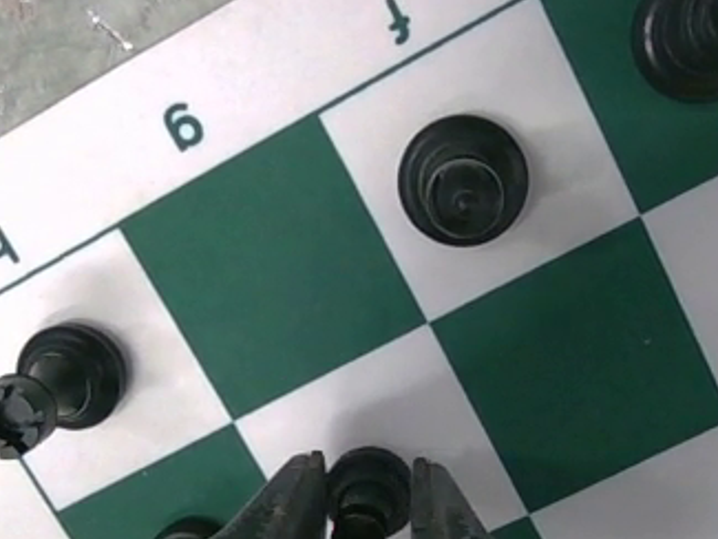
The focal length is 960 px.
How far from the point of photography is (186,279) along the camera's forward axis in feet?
0.516

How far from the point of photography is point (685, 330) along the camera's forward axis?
5.87 inches

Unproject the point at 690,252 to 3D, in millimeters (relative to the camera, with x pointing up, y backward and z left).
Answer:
(2, -147, -52)

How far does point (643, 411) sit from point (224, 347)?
0.228 ft

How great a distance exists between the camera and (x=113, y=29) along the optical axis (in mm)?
153

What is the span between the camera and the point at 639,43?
0.460ft

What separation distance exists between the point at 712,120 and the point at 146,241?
90mm

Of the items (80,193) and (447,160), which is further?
(80,193)

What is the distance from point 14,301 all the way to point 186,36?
5.2 cm

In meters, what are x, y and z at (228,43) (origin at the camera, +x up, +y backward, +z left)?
(0.034, -0.150, 0.020)

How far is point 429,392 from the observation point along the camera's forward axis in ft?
0.510

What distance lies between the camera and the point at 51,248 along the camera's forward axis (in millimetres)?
159

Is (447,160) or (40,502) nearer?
(447,160)

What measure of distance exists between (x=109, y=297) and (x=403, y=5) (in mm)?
66

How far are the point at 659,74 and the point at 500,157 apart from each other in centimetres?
2.6

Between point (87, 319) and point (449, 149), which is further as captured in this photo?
point (87, 319)

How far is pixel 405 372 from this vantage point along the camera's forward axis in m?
0.156

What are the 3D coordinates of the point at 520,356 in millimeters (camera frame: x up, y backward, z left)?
(-14, -153, -26)

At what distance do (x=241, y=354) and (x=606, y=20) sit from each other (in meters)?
0.077

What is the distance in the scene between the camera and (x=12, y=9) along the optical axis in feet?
0.508

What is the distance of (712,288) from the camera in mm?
148
